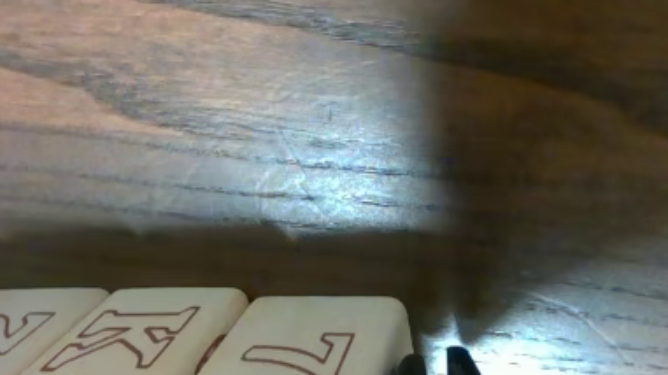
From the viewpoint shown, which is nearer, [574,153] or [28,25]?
[574,153]

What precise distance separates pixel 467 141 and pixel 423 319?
0.115 ft

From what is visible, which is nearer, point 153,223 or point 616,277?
point 616,277

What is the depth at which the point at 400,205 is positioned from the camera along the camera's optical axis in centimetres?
9.4

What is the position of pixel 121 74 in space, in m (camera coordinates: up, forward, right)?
(0.019, 0.100, -0.035)

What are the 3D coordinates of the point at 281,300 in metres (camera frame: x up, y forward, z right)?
(-0.021, 0.107, -0.009)

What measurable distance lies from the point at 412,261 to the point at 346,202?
1.5cm

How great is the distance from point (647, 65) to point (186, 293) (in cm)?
8.8

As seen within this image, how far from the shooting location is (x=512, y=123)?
8.3 centimetres

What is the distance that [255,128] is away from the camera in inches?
3.80

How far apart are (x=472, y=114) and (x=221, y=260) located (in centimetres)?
5.5

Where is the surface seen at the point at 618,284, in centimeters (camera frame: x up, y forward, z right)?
(-1.6, 8.7, 4.6)

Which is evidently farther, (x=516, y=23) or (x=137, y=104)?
(x=137, y=104)

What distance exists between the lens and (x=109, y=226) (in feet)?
0.377

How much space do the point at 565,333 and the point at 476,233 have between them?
24 millimetres

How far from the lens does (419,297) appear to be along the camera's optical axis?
100mm

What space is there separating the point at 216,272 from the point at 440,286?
4.3cm

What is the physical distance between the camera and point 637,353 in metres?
0.091

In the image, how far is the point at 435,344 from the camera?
103mm

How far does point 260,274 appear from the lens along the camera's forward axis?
0.356 feet

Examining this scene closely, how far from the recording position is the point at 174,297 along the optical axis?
0.112 m
